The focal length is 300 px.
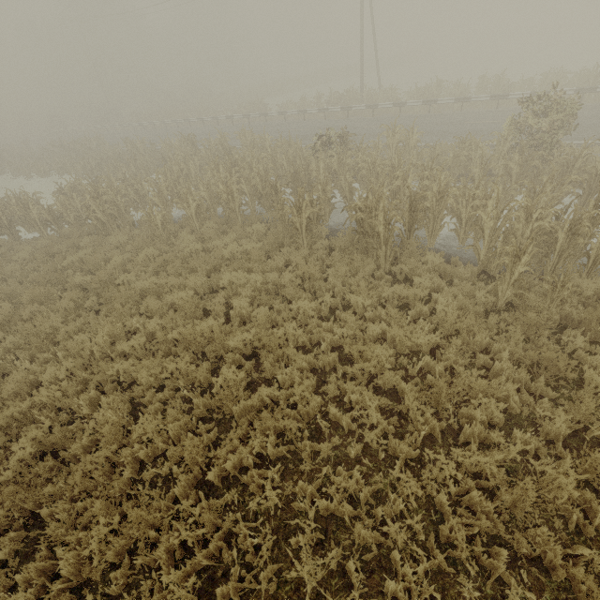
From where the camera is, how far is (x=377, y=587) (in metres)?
3.47

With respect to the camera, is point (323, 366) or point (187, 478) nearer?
point (187, 478)

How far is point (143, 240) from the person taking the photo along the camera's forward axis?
37.0ft

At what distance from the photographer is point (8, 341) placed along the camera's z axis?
7.41 metres

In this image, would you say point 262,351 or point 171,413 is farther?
point 262,351

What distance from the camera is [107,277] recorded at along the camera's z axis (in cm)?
898

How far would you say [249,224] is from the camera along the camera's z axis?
11.0 meters

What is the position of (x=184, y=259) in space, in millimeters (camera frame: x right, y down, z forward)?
(-3808, -1341, 9867)

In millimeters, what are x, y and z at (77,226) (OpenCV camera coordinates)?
(-9457, -3126, 12742)

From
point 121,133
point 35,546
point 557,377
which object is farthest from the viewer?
point 121,133

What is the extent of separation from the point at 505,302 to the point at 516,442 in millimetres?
2982

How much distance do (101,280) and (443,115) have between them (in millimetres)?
21204

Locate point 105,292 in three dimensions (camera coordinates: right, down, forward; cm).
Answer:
(-561, -20, 865)

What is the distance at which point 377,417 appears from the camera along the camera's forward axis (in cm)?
465

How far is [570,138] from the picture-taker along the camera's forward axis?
503 inches

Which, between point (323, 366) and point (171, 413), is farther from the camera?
point (323, 366)

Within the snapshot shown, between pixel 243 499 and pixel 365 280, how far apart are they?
5176mm

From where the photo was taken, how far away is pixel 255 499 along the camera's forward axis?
13.9 ft

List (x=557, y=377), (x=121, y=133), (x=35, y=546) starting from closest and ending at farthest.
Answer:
(x=35, y=546), (x=557, y=377), (x=121, y=133)
